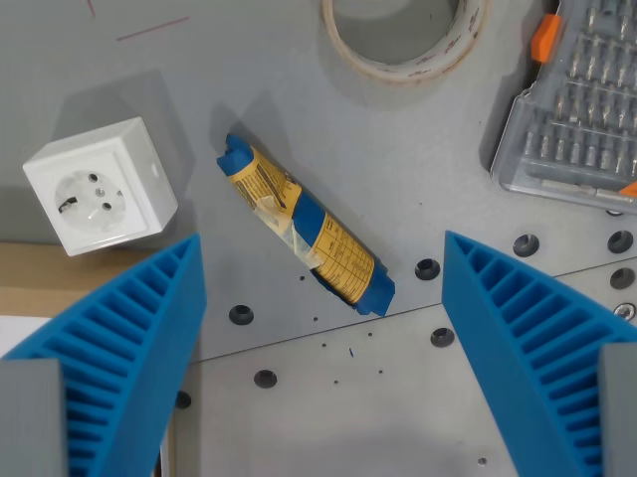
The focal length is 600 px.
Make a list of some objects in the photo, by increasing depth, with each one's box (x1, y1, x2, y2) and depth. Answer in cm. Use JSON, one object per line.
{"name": "masking tape roll", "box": [322, 0, 491, 84], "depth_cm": 32.5}
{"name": "white power socket", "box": [23, 117, 177, 255], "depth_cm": 36.0}
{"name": "screwdriver bit set", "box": [492, 0, 637, 214], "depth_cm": 37.1}
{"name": "cardboard box", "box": [0, 242, 152, 317], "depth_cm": 37.4}
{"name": "blue and yellow wrapper", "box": [217, 135, 395, 316], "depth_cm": 39.1}

